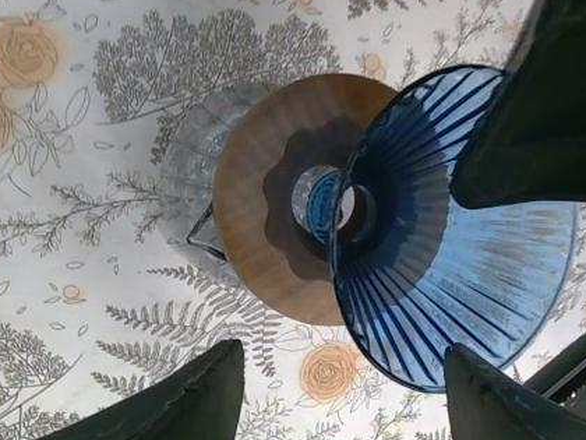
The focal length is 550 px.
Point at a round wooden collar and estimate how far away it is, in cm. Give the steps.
Position in the image: (310, 125)
Opposite edges: (265, 302), (319, 76)
Size in pixels = sqrt((319 - 265)**2 + (302 - 76)**2) = 232 px
Real size ~ 8.8 cm
Depth = focal length * real size / size in pixels = 550 * 8.8 / 232 = 20.9 cm
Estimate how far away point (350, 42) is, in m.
0.315
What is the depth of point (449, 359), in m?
0.138
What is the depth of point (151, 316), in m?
0.299
